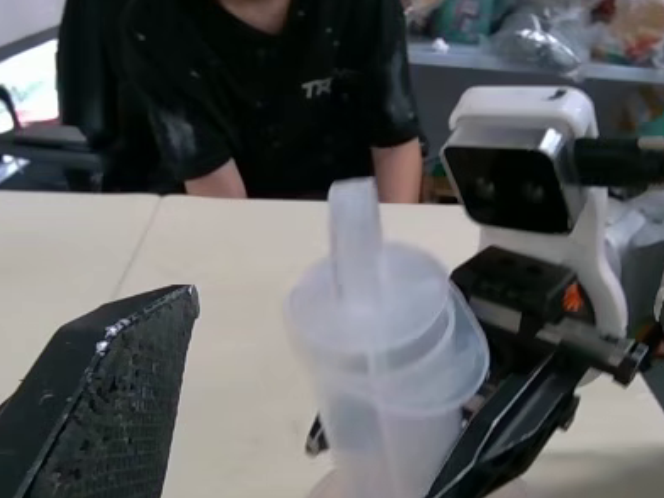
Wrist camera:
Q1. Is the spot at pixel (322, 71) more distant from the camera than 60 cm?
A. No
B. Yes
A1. B

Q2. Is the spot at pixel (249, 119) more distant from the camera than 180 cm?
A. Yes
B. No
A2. B

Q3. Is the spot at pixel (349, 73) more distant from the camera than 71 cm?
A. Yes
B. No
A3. A

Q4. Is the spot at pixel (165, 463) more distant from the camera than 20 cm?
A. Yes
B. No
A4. B

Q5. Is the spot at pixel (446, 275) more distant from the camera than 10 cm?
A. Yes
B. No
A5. A

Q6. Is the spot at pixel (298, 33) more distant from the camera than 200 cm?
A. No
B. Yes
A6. A

